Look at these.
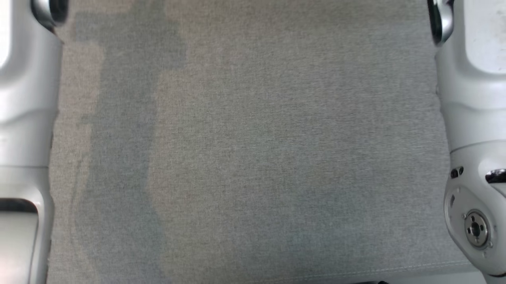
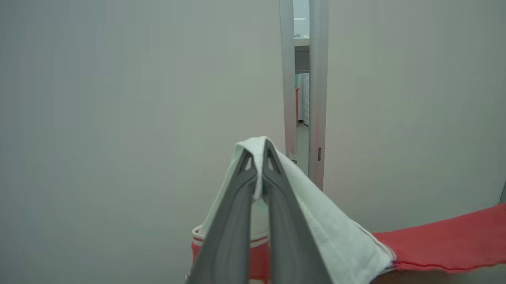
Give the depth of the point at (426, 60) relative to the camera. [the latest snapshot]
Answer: 473 mm
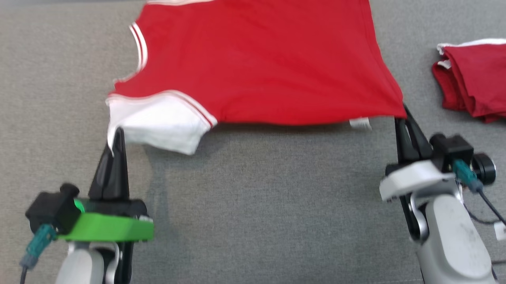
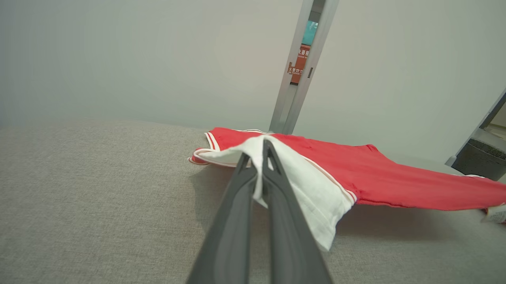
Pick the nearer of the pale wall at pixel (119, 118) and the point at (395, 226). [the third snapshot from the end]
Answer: the pale wall at pixel (119, 118)
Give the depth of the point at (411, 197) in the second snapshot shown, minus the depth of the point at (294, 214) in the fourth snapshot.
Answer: 522 mm
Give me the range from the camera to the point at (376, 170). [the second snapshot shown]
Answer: 533 mm
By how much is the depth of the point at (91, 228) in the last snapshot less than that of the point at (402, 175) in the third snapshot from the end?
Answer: 377 mm
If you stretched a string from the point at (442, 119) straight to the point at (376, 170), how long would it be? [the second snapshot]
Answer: 249 mm
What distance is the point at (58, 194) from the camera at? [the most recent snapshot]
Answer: 203 mm
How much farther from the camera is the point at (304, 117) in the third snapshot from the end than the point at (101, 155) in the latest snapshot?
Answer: 191 mm
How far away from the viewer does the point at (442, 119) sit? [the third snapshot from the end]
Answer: 534 mm
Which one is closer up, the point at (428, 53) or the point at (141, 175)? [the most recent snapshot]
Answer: the point at (141, 175)
